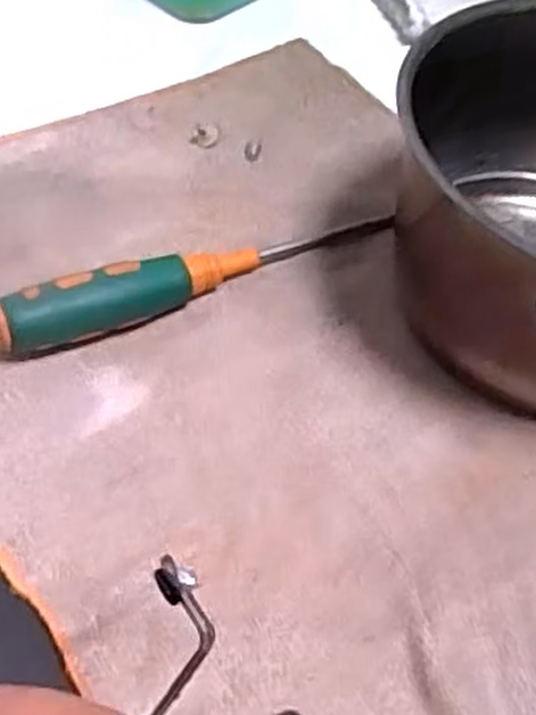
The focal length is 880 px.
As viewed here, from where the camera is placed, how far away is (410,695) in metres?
0.31

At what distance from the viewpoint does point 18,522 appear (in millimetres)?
336

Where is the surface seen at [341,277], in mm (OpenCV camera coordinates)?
(36, -39, 423)

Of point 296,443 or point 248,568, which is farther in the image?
point 296,443

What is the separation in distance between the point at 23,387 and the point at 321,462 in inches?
5.07

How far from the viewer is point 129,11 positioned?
64.7cm

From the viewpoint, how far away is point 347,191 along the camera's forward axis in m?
0.46

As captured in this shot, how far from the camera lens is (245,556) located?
1.097ft

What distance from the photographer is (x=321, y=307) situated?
0.41m

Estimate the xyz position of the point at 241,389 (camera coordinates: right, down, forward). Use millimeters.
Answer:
(-11, 14, 378)

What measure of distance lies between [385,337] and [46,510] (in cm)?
16.6

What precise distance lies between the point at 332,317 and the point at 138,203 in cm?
11.6

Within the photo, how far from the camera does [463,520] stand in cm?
34.9

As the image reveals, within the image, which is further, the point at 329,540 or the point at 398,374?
the point at 398,374

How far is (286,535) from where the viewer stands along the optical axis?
34.1 cm

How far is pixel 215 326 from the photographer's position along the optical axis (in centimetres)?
40.1

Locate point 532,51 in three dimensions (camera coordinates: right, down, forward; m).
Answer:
(0.123, -0.142, 0.403)

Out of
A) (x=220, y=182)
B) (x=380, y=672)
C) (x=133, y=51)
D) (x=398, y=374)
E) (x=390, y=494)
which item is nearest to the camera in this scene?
(x=380, y=672)

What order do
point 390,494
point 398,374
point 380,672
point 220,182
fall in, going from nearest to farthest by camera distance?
point 380,672, point 390,494, point 398,374, point 220,182

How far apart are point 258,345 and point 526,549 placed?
0.466ft

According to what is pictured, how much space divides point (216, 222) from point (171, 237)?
1.02 inches

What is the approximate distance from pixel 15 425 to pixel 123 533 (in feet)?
0.22
